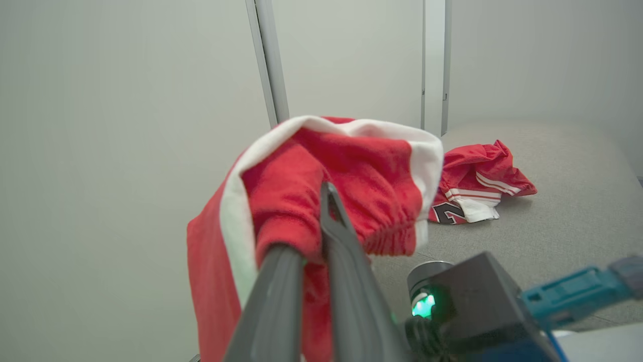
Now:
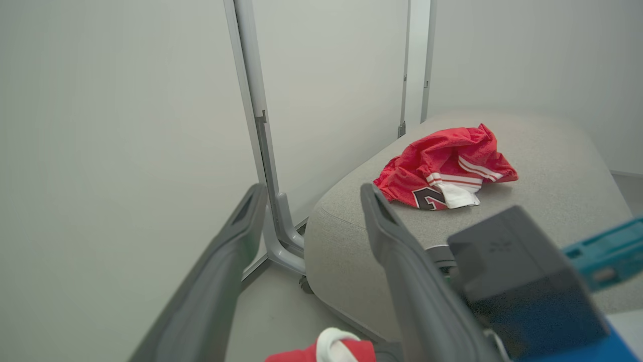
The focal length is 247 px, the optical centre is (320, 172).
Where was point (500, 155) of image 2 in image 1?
[517, 170]
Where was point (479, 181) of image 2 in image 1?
[498, 195]
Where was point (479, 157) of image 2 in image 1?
[496, 173]
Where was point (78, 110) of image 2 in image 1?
[135, 143]
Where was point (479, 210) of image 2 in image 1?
[498, 223]
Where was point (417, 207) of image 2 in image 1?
[437, 221]
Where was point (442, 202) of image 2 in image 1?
[461, 216]
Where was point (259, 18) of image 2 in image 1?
[284, 51]
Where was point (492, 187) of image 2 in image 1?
[512, 201]
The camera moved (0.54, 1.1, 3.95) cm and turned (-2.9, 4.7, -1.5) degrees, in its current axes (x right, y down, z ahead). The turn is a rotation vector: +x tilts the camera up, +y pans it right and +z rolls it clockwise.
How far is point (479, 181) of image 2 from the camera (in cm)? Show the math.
In image 1: (498, 195)
Lens distortion: small
With the camera's turn undone = (498, 195) rotated by (2.9, -4.7, 1.5) degrees = (468, 186)
Parallax in x = 468 − 479 = -11 px
Pixels from centre = 468 − 320 = 148 px
Depth = (focal length × move right − pixels from centre × move ahead) / parallax = (247 × 0.54 − 148 × 3.95) / (-11) = (133.38 − 584.6) / (-11) = -451.22 / (-11) = 41.0 cm
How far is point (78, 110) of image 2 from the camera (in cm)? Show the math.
In image 1: (135, 143)
Lens distortion: too large to triangulate
Depth ≈ 35.2 cm
